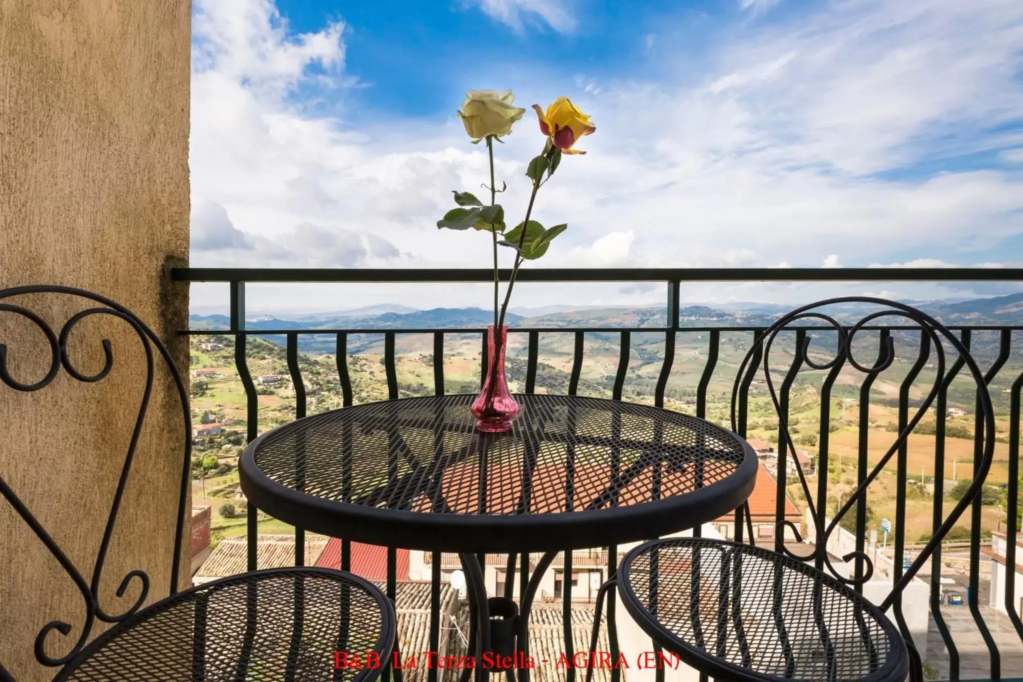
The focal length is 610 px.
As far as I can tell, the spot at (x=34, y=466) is 79.8 cm from the camera.
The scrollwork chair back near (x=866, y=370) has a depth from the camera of 86.3 cm.
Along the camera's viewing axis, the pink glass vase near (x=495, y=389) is 82.1 cm out.
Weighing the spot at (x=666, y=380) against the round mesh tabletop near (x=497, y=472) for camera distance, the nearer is the round mesh tabletop near (x=497, y=472).
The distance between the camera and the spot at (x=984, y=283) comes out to 117.6 cm.
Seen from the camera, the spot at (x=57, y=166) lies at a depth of 83.7 cm.
